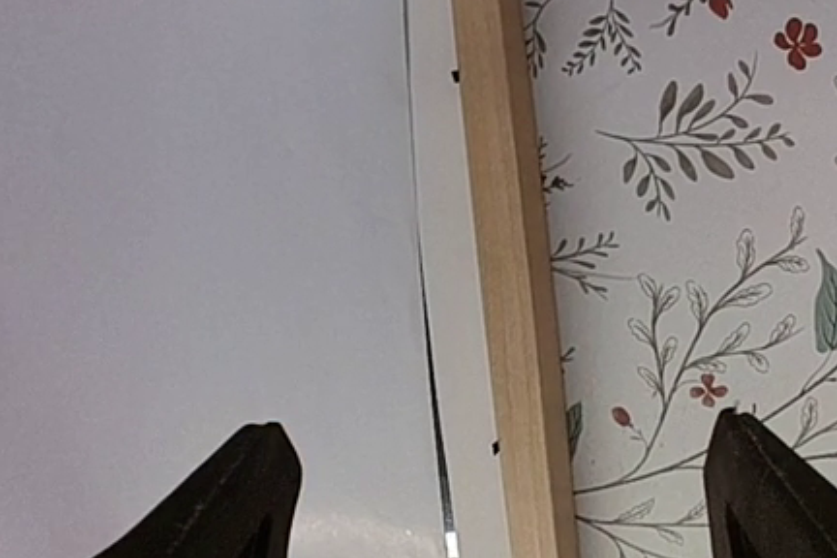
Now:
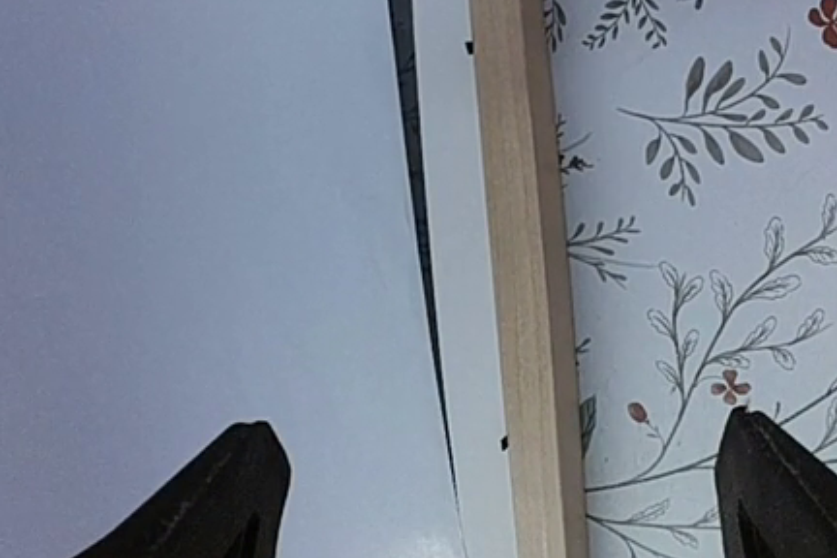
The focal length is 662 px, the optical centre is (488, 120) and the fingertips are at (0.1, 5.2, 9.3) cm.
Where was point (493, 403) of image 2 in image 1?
[484, 410]
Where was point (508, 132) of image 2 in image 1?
[493, 155]
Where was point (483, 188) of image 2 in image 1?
[470, 208]
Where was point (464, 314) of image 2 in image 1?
[455, 326]
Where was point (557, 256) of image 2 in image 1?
[541, 271]
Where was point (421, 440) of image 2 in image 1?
[414, 445]
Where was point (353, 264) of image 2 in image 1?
[349, 280]
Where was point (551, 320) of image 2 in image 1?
[537, 331]
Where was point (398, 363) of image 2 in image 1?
[395, 371]
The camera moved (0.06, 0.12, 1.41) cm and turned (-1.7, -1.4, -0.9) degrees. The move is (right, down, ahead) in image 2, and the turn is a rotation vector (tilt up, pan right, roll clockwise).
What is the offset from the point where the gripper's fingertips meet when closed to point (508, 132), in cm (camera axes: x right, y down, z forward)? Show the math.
In image 1: (493, 155)
Lens distortion: small
Corrected for the turn = (493, 155) rotated by (1.7, 1.4, 0.9) degrees = (509, 136)
Shift in y = 136 − 132 = 4 px, too small to triangulate
Depth ≈ 20.8 cm
Right of the camera = (x − centre x) × depth ÷ focal length = (508 − 488) × 20.8 ÷ 662 = 0.6 cm
Down from the camera = (y − centre y) × depth ÷ focal length = (132 − 120) × 20.8 ÷ 662 = 0.4 cm
From the fingertips = (right, down, depth) − fingertips = (0.6, 0.4, 20.8) − (0.1, 5.2, 9.3) = (0.5, -4.8, 11.5) cm
Would the fingertips close on that exact spot? no
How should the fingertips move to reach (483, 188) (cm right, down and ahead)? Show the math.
In image 1: (470, 208)
Lens distortion: small
Corrected for the turn = (470, 208) rotated by (1.7, 1.4, 0.9) degrees = (485, 188)
Shift in x = 485 − 483 = 2 px, too small to triangulate
Depth ≈ 22.0 cm
Right of the camera = (x − centre x) × depth ÷ focal length = (483 − 488) × 22.0 ÷ 662 = -0.2 cm
Down from the camera = (y − centre y) × depth ÷ focal length = (188 − 120) × 22.0 ÷ 662 = 2.3 cm
From the fingertips = (right, down, depth) − fingertips = (-0.2, 2.3, 22.0) − (0.1, 5.2, 9.3) = (-0.3, -2.9, 12.7) cm
Would the fingertips close on that exact spot? no
